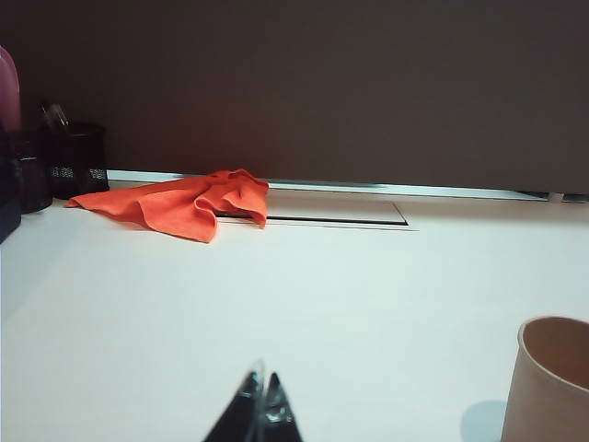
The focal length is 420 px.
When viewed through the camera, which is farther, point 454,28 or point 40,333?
point 454,28

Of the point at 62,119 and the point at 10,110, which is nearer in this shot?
the point at 10,110

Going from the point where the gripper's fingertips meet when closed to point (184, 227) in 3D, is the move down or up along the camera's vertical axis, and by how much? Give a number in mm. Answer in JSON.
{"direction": "up", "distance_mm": 30}

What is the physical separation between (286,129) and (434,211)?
28.3 centimetres

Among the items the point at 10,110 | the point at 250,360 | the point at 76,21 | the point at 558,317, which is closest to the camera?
the point at 558,317

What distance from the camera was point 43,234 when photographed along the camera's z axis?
1.745 ft

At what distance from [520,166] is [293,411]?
0.632 m

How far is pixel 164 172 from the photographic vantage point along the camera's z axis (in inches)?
28.01

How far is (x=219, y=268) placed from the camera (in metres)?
0.482

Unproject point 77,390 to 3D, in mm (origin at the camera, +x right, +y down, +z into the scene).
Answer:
(-165, 124, 309)

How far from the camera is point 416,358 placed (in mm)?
365

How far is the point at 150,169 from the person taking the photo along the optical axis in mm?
708

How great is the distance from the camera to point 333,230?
1.966 feet

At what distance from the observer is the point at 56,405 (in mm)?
295

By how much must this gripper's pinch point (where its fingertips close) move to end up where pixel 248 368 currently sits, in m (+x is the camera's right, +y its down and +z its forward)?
(-0.034, 0.081, 0.245)

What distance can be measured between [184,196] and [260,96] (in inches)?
7.87

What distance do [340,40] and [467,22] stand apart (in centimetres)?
19.2

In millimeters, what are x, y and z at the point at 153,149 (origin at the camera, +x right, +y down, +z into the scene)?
(-246, -120, 692)

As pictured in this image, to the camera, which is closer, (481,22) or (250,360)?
(250,360)

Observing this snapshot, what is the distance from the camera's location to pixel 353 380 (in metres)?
0.335

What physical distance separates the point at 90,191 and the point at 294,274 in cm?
38.2

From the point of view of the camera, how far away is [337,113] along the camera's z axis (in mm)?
682

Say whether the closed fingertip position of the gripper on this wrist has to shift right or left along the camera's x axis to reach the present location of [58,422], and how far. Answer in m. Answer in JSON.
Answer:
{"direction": "left", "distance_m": 0.156}

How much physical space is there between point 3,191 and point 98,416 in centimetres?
35.4

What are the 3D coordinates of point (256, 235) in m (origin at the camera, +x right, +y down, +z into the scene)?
(-0.063, 0.018, 0.569)

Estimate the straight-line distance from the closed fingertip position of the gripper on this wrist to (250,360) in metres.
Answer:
0.268

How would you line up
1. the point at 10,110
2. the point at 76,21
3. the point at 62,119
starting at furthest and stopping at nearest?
the point at 62,119 > the point at 76,21 > the point at 10,110
